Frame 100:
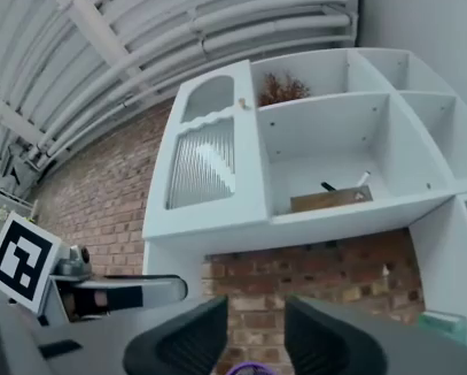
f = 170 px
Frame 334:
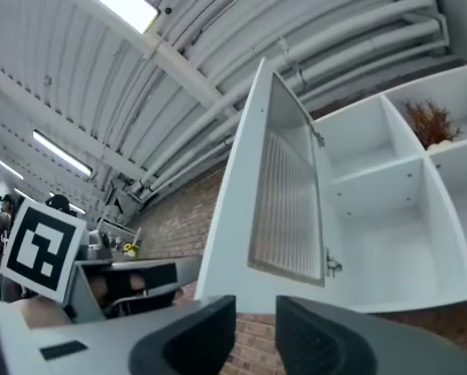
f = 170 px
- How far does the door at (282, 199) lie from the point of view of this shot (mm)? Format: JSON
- {"value_mm": 263}
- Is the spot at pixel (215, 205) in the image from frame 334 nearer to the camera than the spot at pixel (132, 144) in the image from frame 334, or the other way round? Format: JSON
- {"value": "spot at pixel (215, 205) in the image from frame 334"}
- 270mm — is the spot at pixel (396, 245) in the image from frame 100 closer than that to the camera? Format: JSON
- {"value": false}
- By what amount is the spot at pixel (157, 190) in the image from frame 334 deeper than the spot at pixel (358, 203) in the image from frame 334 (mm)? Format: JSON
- {"value_mm": 2062}
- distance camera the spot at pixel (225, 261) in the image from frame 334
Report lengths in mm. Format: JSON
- {"value_mm": 155}
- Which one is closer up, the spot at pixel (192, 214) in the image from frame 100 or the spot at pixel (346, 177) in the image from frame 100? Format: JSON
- {"value": "spot at pixel (192, 214) in the image from frame 100"}
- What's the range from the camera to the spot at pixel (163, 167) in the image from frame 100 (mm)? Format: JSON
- {"value_mm": 462}
